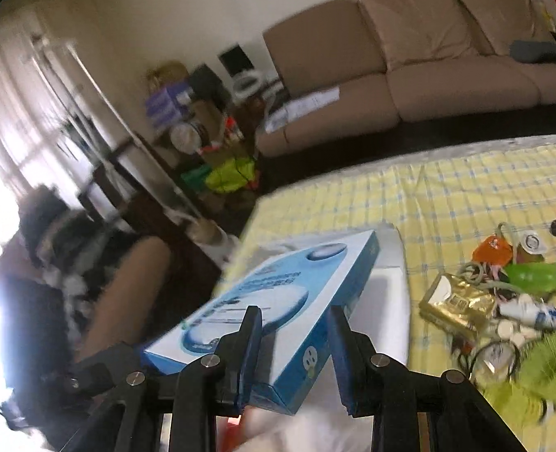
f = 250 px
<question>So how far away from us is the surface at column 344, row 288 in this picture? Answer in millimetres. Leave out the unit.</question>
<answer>152</answer>
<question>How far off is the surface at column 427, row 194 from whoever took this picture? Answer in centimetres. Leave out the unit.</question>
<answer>34.5</answer>
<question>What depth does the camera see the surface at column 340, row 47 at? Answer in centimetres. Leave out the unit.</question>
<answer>110.5</answer>
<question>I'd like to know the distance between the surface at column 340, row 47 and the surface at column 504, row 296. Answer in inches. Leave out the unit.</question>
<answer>55.6</answer>
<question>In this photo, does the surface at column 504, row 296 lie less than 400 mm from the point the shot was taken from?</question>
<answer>yes</answer>
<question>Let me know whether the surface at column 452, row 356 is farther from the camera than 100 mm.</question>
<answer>yes</answer>
